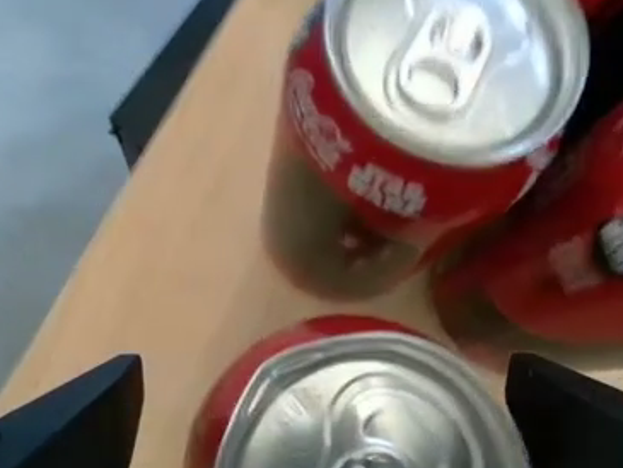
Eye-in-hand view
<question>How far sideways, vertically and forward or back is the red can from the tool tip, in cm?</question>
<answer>0cm to the right / 0cm down / 2cm back</answer>
